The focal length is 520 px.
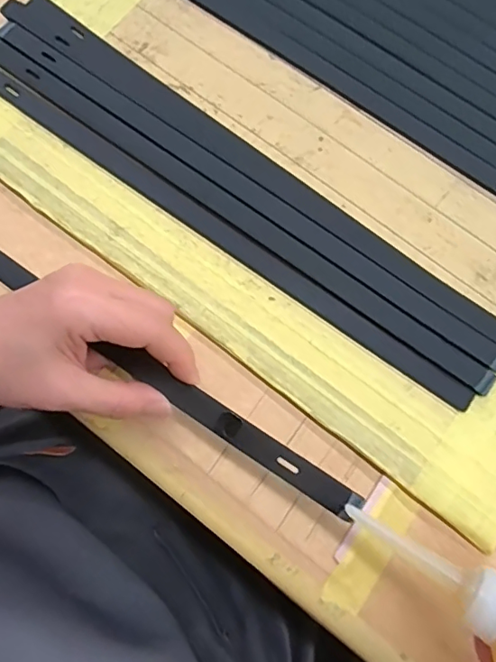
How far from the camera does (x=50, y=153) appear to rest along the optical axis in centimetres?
34.3

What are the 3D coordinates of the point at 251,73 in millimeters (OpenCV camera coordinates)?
(2, -186, 364)

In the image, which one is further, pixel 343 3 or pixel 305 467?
pixel 343 3

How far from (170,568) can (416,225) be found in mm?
318

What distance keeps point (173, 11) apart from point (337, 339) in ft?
0.89

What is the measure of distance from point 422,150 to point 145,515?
1.163 ft

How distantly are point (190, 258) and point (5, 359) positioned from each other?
12.9 centimetres

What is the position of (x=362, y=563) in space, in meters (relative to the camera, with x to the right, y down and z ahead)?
(0.067, 0.136, 0.312)

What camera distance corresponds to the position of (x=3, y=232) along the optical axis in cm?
33.9

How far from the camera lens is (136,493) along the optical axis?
0.44 metres

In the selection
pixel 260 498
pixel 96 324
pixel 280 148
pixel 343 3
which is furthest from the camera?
pixel 343 3

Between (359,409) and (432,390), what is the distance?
48mm

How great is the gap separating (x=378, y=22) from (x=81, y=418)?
1.183 ft

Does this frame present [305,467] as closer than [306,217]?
Yes

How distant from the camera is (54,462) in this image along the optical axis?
16.22 inches

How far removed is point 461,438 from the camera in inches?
12.60

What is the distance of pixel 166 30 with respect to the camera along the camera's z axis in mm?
371

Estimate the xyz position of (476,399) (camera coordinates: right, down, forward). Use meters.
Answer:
(0.142, 0.042, 0.326)

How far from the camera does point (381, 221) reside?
0.35 meters

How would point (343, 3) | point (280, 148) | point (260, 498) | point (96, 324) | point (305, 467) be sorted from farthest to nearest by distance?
point (343, 3), point (280, 148), point (260, 498), point (305, 467), point (96, 324)

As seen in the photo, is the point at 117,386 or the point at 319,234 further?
the point at 319,234

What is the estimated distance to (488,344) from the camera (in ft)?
1.08

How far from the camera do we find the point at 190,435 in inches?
12.70
